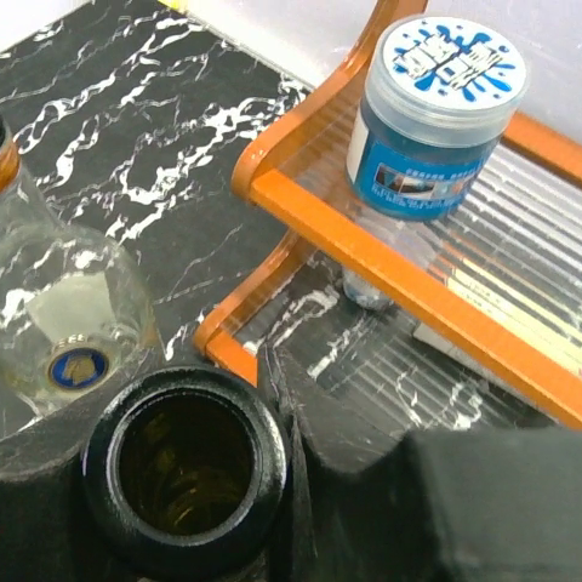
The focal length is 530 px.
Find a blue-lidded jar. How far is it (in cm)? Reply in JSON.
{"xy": [448, 75], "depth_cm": 21.1}
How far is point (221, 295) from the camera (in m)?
0.414
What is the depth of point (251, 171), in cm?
25.7
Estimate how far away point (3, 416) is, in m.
0.366
